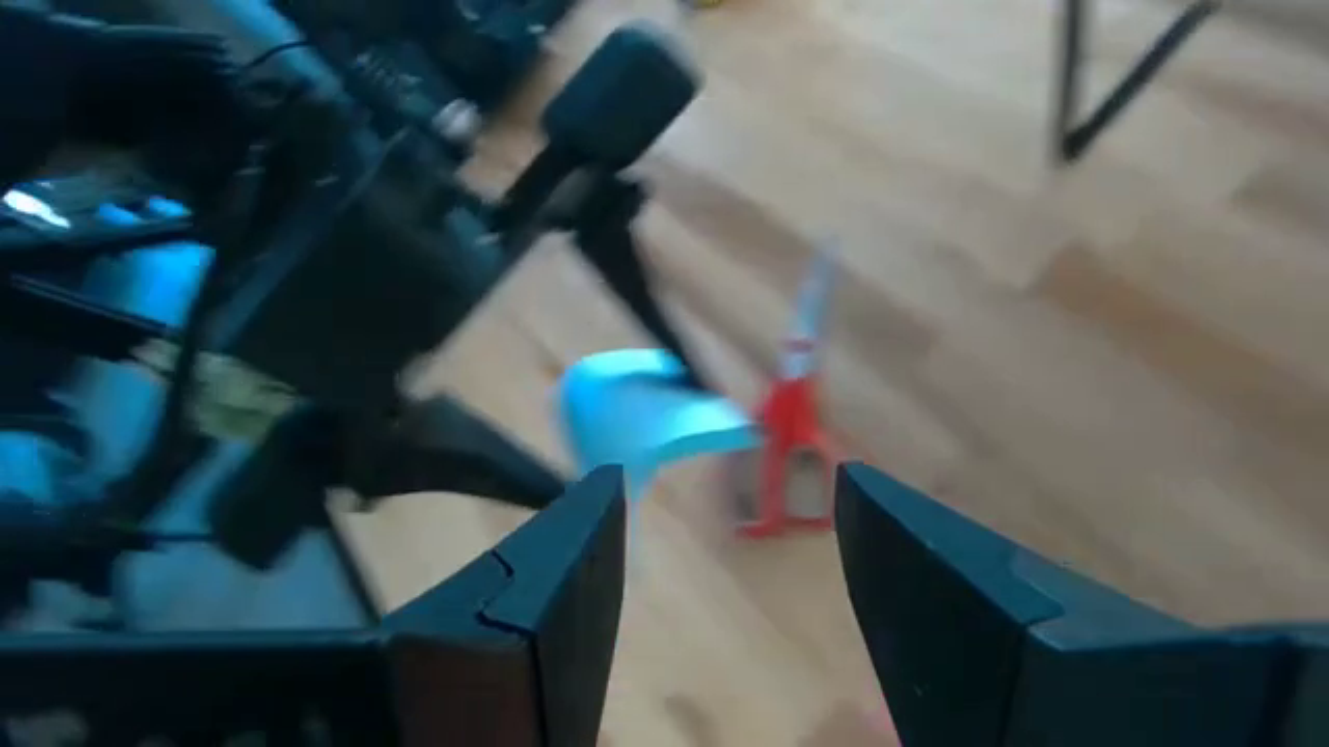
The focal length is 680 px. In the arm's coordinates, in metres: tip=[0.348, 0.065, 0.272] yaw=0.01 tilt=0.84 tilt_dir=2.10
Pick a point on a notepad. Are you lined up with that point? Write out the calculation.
Notepad: at (646, 405)
Spot straight below the gripper: (965, 576)
Offset right in the image ≈ -0.066 m
Offset up in the image ≈ 0.045 m
Image right, in the arm's axes = (cos(yaw), sin(yaw)) = (cos(0.01), sin(0.01)) = (1.000, 0.010)
Image up, in the arm's axes = (-sin(yaw), cos(yaw)) = (-0.010, 1.000)
Move = offset right × image right + offset up × image up = -0.066 × (1.000, 0.010) + 0.045 × (-0.010, 1.000) = (-0.066, 0.044) m
New position = tip + move = (0.348, 0.065) + (-0.066, 0.044) = (0.282, 0.109) m
Distance to move = √((-0.066)² + 0.044²) = 0.079 m
Lined up (within 0.02 m)? 0.079 ≥ 0.02, so no
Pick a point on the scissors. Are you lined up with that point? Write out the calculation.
Scissors: at (788, 445)
Spot straight below the gripper: (965, 576)
Offset right in the image ≈ -0.087 m
Offset up in the image ≈ 0.076 m
Image right, in the arm's axes = (cos(yaw), sin(yaw)) = (cos(0.01), sin(0.01)) = (1.000, 0.010)
Image up, in the arm's axes = (-sin(yaw), cos(yaw)) = (-0.010, 1.000)
Move = offset right × image right + offset up × image up = -0.087 × (1.000, 0.010) + 0.076 × (-0.010, 1.000) = (-0.088, 0.075) m
New position = tip + move = (0.348, 0.065) + (-0.088, 0.075) = (0.260, 0.140) m
Distance to move = √((-0.088)² + 0.075²) = 0.116 m
Lined up (within 0.02 m)? 0.116 ≥ 0.02, so no
